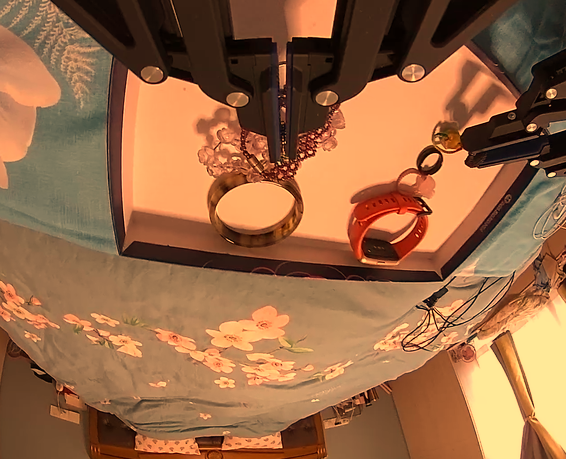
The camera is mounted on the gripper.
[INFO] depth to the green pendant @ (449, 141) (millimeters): 156
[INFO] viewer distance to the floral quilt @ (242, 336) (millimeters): 441
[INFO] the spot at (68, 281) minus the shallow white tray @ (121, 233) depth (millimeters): 176
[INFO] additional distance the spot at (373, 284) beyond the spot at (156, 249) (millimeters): 259
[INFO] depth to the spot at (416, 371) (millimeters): 2186
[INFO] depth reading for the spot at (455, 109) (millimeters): 148
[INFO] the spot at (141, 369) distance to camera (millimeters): 673
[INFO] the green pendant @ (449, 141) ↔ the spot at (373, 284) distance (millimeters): 312
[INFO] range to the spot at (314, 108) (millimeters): 85
